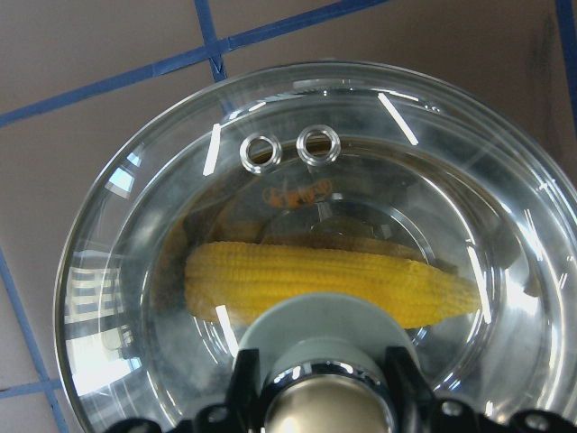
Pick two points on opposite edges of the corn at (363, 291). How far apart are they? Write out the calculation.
Physical size ≈ 16.7 cm
Edges: (185, 279), (479, 300)
Apparent size = √((479 − 185)² + (300 − 279)²) = 295 px
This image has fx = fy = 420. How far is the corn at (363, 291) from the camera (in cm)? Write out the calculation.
Distance from the camera = focal length × physical size ÷ apparent size = 420 × 16.7 ÷ 295 = 23.8 cm
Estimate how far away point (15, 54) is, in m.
0.337
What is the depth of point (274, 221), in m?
0.249
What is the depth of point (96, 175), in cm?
34.7
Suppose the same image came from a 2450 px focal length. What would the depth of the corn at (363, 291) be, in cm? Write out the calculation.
Distance from the camera = focal length × physical size ÷ apparent size = 2450 × 16.7 ÷ 295 = 138.7 cm
